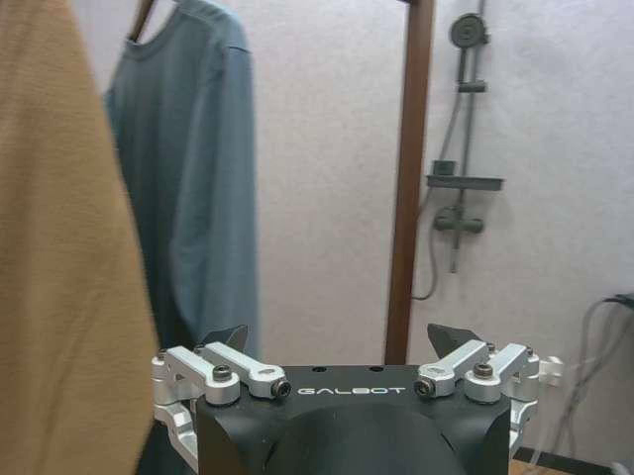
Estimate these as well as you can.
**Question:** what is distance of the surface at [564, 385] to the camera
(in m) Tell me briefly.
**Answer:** Along the camera's viewing axis, the surface at [564, 385] is 1.498 metres out.

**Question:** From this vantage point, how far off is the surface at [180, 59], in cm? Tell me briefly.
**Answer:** The surface at [180, 59] has a depth from the camera of 43.5 centimetres.

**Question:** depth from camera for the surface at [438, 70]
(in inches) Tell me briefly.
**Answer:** In camera coordinates, the surface at [438, 70] has a depth of 60.4 inches.

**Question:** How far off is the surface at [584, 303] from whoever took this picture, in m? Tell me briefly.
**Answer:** Along the camera's viewing axis, the surface at [584, 303] is 1.461 metres out.

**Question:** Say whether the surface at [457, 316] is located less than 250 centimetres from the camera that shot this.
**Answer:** Yep.

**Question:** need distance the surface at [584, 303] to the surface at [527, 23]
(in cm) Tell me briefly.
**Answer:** The surface at [584, 303] and the surface at [527, 23] sit about 107.6 centimetres from each other.

